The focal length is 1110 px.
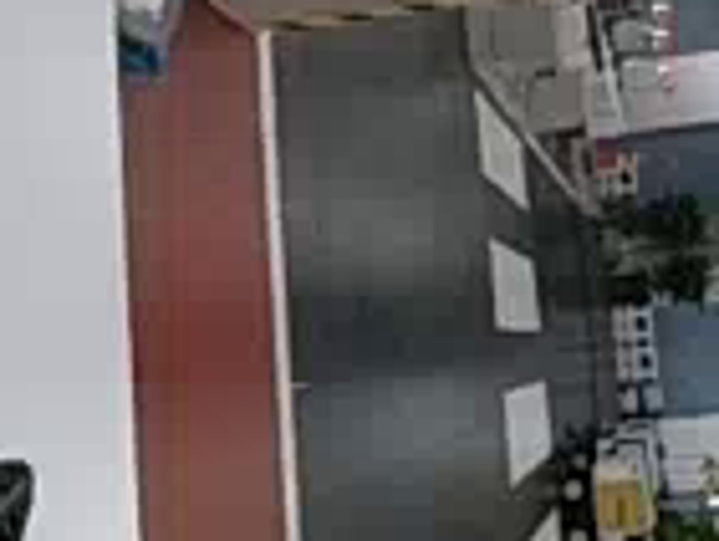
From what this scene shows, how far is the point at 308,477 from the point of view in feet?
11.381

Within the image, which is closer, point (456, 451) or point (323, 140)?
point (323, 140)

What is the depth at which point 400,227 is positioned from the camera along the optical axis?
4858 mm

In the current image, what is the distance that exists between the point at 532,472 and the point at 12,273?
718.0 cm

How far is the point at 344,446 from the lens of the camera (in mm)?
3813

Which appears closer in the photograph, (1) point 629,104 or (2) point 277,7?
(2) point 277,7

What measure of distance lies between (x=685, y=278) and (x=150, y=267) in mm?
9966

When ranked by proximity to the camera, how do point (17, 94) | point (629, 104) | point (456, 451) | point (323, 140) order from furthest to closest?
point (629, 104) → point (456, 451) → point (323, 140) → point (17, 94)

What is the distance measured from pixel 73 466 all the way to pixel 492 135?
7005 millimetres

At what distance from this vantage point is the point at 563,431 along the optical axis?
9.154 metres

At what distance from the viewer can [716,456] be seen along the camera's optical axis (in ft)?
37.942

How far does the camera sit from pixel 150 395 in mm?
2568

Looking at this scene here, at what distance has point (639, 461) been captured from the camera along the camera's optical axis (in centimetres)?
894.9

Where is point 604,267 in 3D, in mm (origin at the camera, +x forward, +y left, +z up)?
(11959, -2688, 33)

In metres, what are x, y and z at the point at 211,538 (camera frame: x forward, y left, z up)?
(2.819, 0.352, -0.648)

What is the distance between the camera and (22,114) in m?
0.551

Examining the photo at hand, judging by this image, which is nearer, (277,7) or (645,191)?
(277,7)

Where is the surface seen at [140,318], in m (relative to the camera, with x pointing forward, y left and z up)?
(2.561, 0.483, -0.103)

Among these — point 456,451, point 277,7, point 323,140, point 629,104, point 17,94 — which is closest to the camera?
point 17,94

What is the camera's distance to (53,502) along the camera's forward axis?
1.786 feet

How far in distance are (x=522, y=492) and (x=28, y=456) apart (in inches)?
267.41

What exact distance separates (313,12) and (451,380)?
9.428ft

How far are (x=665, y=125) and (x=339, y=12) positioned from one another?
9.276 metres
